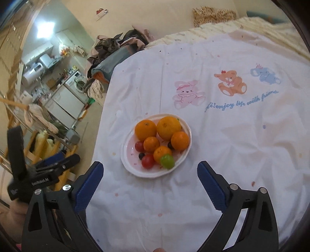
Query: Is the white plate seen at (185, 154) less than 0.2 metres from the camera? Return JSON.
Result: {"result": false}
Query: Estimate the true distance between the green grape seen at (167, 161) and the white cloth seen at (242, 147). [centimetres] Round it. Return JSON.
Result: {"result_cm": 17}
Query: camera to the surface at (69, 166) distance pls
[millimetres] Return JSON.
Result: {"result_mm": 156}
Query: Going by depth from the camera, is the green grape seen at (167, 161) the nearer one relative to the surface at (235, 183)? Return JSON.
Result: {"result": false}
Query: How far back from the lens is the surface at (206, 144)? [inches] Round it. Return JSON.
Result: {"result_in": 10}
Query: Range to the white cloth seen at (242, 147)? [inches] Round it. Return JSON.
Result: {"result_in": 8}
